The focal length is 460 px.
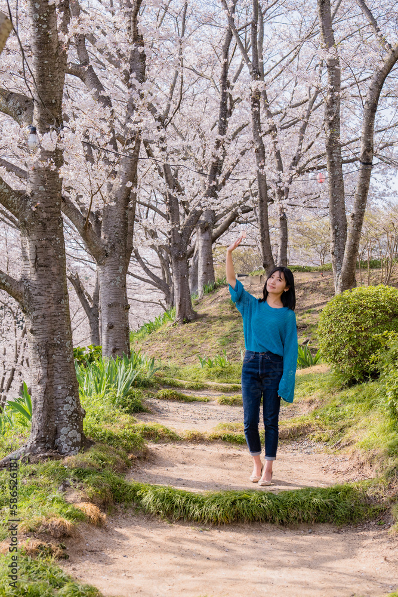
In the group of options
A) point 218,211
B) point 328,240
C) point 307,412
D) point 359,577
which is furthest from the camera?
point 328,240

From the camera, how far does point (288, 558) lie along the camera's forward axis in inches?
108

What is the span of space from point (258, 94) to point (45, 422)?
7.89 meters

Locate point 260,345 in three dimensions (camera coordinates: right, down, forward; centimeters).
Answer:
(49, 37, 364)

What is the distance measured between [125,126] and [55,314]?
4.30 metres

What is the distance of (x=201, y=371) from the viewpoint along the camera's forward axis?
866 cm

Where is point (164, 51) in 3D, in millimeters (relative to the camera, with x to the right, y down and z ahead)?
(-711, -5157, 9531)

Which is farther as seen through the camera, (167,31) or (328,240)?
(328,240)

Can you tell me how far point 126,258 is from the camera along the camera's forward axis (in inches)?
297

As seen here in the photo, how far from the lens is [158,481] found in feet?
12.4

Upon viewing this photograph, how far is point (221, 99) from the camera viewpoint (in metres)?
11.3

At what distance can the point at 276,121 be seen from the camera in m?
12.9

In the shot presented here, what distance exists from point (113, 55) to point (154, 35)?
130 centimetres

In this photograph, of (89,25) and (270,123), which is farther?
(270,123)

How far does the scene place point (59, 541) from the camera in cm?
258

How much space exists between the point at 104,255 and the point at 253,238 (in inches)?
554

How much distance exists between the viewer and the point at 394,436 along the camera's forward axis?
3.73 meters

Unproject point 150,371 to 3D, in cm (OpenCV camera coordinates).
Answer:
(-72, 110, 684)

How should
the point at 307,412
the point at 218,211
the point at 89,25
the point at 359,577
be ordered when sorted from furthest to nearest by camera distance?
1. the point at 218,211
2. the point at 89,25
3. the point at 307,412
4. the point at 359,577

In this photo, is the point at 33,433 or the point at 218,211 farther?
the point at 218,211

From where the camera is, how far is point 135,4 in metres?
6.16

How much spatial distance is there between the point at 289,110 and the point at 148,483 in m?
10.1

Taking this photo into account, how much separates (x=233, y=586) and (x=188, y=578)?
0.81ft
